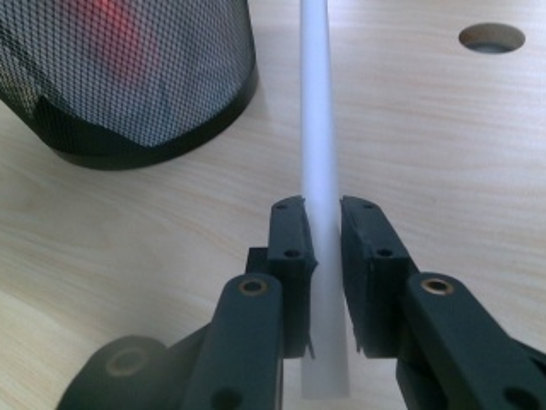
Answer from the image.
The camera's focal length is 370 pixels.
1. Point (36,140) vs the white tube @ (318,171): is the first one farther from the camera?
Yes.
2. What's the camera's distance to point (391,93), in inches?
10.9 in.
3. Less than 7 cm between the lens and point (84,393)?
Yes.
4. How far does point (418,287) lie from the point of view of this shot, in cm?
Estimated at 6.7 cm.
